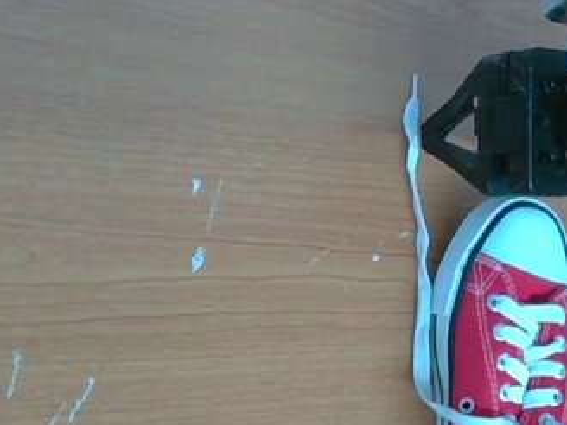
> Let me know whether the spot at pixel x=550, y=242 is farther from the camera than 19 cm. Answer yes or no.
Yes
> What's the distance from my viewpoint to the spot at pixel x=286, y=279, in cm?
About 35.9 cm
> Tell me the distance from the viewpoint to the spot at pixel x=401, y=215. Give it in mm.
About 396 mm
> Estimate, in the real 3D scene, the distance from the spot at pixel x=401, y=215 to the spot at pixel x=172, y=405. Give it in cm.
About 17.0 cm
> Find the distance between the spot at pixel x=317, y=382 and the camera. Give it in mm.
About 347 mm
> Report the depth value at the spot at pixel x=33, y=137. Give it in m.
About 0.336 m
